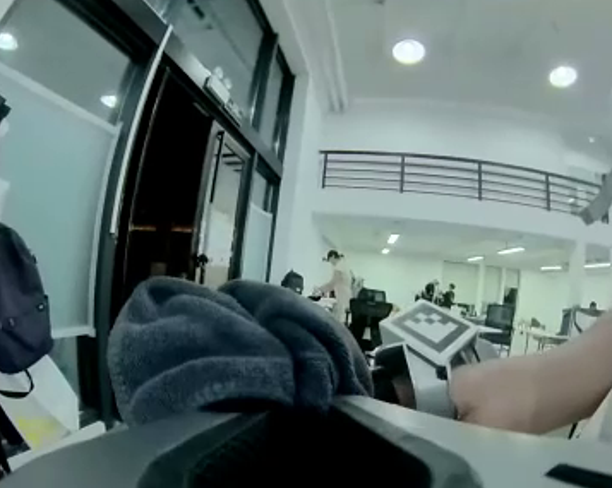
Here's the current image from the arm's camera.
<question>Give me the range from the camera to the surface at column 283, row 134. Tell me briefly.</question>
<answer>Maybe 12.9ft.</answer>
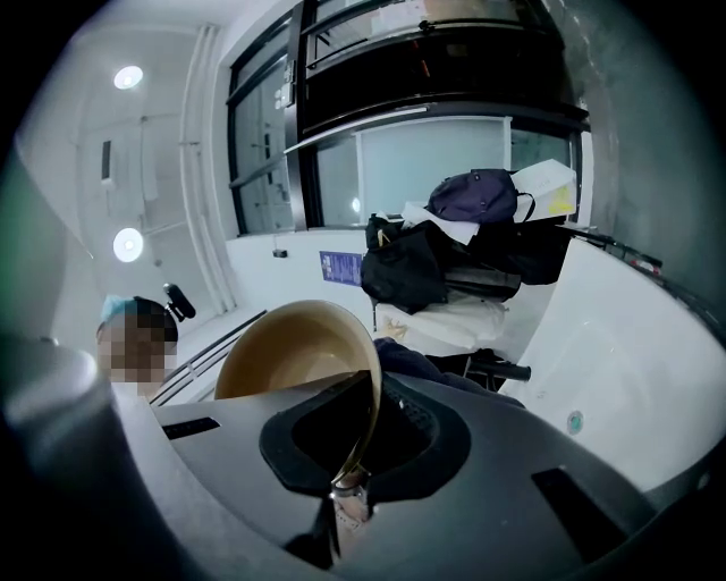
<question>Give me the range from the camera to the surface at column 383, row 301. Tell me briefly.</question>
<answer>Maybe 3.2ft.</answer>
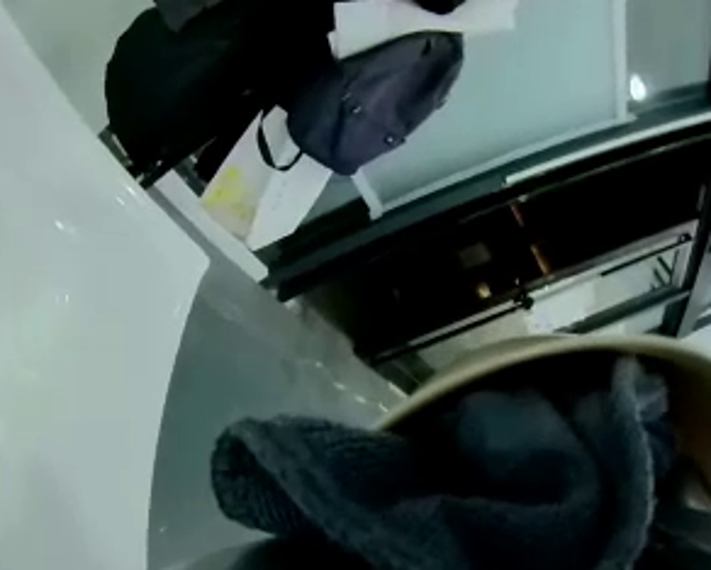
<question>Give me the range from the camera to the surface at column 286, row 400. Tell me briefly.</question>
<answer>Maybe 5.7ft.</answer>
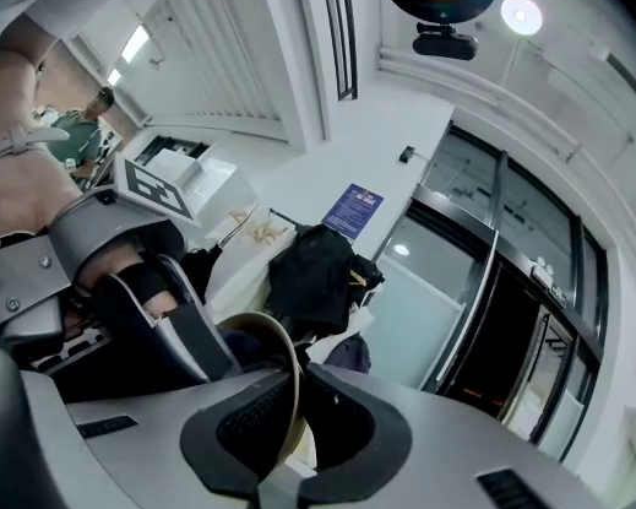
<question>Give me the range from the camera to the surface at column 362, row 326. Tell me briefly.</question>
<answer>Maybe 2.7ft.</answer>
